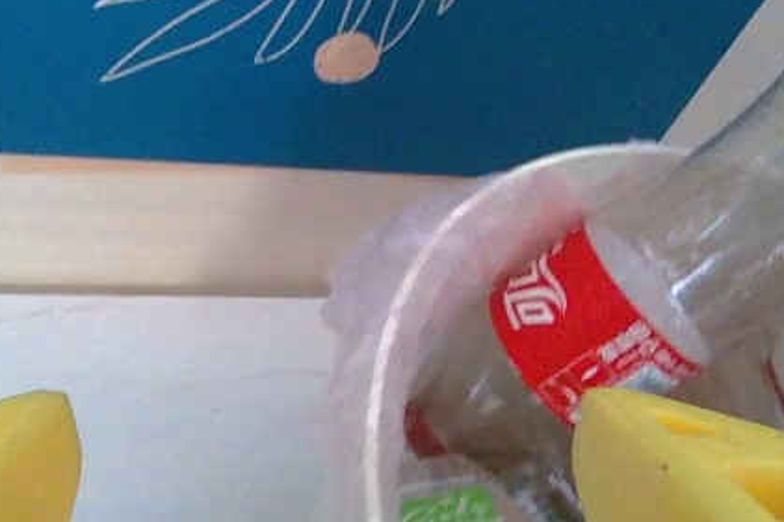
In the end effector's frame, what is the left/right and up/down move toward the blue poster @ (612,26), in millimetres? right: 161, down: 39
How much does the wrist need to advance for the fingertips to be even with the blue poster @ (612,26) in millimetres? 328
